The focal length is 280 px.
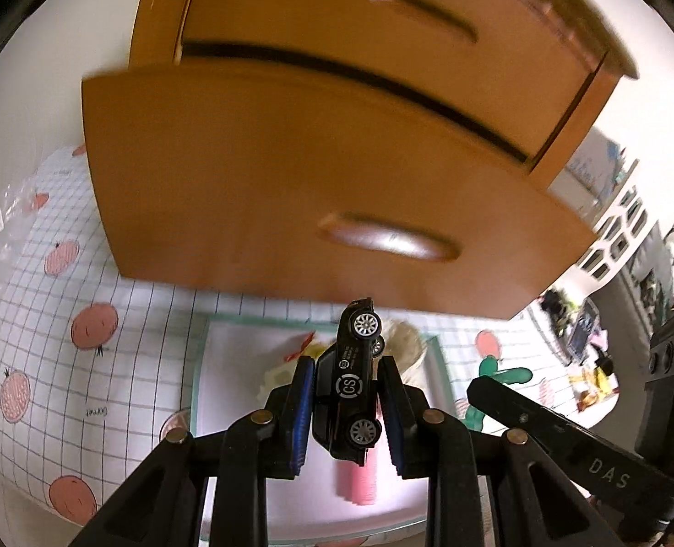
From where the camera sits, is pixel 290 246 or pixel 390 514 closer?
pixel 290 246

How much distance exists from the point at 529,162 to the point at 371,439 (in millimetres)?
336

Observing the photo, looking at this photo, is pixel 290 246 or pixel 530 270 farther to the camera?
pixel 530 270

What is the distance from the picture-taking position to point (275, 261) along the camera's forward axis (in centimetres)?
17.5

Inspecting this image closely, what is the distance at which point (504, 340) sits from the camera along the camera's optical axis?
444 millimetres

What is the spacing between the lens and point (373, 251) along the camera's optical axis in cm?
17.5

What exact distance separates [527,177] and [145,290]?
15.54 inches

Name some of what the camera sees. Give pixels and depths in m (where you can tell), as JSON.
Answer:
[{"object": "oval handle", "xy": [390, 238], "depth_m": 0.166}, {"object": "white shelf", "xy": [620, 233]}, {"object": "black toy car", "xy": [349, 381], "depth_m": 0.109}]

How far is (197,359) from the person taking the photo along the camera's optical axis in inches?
9.87

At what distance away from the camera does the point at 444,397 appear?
12.35 inches

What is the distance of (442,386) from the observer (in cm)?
32.4

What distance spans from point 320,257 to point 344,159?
6.8 cm

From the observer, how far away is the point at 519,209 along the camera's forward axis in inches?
6.03

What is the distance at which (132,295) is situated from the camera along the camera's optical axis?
0.28m

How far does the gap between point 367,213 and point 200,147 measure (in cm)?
9.4

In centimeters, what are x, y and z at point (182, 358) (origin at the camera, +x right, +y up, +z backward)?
(-16.9, -9.0, -26.1)

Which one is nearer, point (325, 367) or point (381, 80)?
point (325, 367)

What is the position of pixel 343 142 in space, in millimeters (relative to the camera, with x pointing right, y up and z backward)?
(3, 60, -120)
